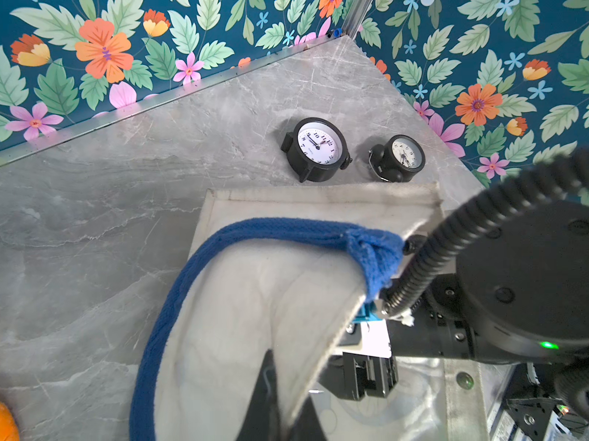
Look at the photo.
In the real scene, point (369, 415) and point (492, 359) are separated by 9.9 inches, point to point.
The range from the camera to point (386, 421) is 13.4 inches.
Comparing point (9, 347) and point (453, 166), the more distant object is point (453, 166).
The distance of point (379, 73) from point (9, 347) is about 32.1 inches.
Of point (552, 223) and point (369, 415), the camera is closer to point (552, 223).
